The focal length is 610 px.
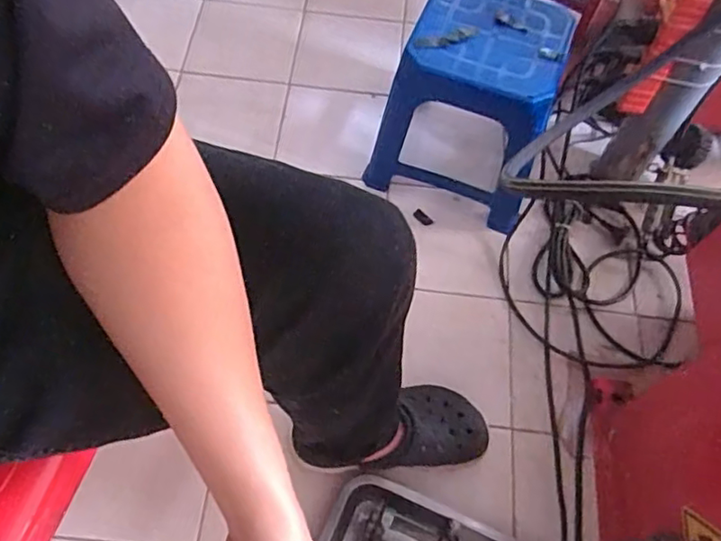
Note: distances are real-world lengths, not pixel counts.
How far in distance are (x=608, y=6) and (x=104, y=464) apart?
129.6cm

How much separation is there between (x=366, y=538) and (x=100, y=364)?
0.494 metres

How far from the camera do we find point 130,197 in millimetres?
284

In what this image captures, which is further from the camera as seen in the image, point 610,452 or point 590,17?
point 590,17

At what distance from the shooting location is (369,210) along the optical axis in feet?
1.309

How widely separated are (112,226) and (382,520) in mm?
566

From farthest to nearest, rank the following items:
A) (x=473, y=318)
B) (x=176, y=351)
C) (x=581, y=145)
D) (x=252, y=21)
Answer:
(x=252, y=21) → (x=581, y=145) → (x=473, y=318) → (x=176, y=351)

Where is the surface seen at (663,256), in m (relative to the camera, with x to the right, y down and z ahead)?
(0.504, -0.023, 1.009)

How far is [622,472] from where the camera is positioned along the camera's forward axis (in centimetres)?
81.2

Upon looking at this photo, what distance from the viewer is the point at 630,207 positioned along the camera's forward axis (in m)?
1.030

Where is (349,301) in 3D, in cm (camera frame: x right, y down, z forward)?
(-0.7, 1.9, 37.1)

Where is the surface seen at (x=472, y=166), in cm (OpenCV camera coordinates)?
(20.7, -19.1, 113.1)

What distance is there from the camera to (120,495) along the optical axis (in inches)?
30.48

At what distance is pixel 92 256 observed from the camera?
30.2 cm

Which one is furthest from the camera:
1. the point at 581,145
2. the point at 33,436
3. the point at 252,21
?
the point at 252,21

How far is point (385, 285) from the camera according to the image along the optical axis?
14.76 inches

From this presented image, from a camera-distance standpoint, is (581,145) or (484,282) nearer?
(484,282)

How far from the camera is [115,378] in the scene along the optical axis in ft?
1.241

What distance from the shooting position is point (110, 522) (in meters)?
0.764

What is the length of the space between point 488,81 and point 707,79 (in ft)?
1.002

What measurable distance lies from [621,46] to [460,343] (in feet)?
1.576

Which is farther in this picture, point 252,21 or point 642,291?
point 252,21

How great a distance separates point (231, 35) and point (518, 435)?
95.4cm
